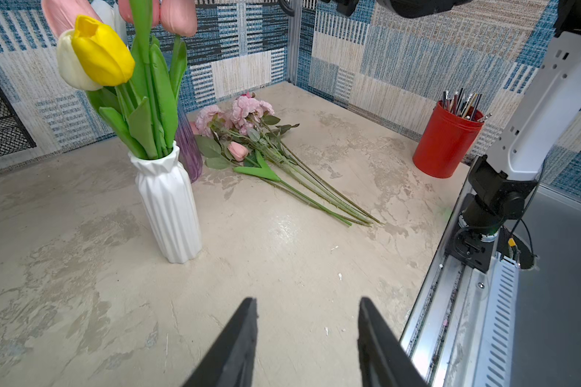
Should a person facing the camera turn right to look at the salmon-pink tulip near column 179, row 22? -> yes
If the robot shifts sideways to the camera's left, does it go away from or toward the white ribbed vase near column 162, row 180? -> toward
